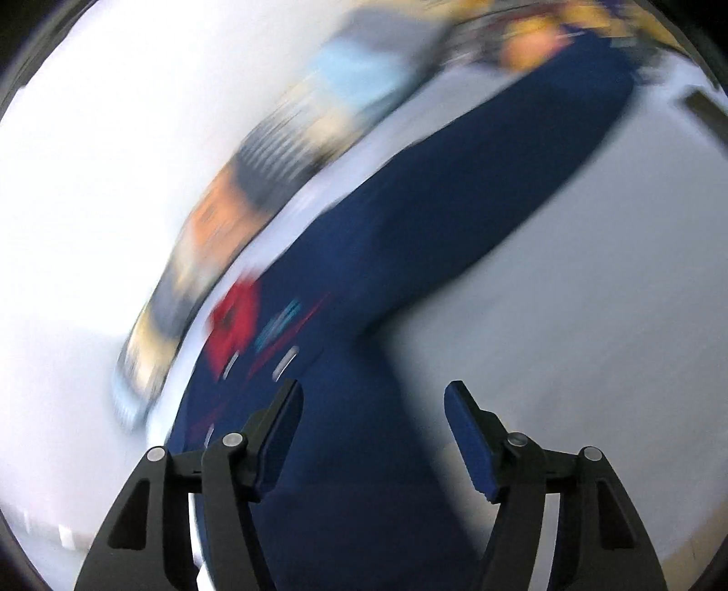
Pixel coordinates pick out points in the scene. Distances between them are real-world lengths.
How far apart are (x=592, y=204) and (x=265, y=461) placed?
1.084 feet

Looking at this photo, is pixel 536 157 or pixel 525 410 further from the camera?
pixel 536 157

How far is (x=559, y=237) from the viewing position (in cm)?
22.4

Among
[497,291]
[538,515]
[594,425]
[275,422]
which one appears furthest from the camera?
[497,291]

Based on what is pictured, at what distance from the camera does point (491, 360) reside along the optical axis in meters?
0.230

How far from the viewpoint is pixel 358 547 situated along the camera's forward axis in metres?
0.186

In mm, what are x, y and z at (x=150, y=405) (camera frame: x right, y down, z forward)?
(-828, 361, 770)

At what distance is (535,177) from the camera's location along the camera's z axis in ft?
0.845

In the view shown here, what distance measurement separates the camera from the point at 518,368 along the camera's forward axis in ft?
0.695

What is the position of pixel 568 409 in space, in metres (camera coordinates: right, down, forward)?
(0.157, 0.079, 0.172)

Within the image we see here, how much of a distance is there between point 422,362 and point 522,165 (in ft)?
0.866

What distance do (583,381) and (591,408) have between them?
23 mm

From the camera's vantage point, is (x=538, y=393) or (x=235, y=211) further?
(x=235, y=211)

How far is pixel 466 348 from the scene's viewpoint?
0.249m

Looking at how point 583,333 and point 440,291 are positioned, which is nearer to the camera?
point 583,333

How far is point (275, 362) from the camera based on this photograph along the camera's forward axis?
0.335 meters

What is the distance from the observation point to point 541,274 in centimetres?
22.6

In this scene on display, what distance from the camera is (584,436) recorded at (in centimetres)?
15.4

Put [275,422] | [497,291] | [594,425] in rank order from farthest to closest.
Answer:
[497,291] > [594,425] > [275,422]

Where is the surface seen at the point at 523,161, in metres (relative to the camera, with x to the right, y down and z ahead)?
(0.189, -0.183, 0.273)

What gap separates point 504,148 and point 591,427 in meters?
0.334

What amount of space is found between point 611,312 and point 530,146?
0.233 meters

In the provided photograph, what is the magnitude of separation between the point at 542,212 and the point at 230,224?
0.634m
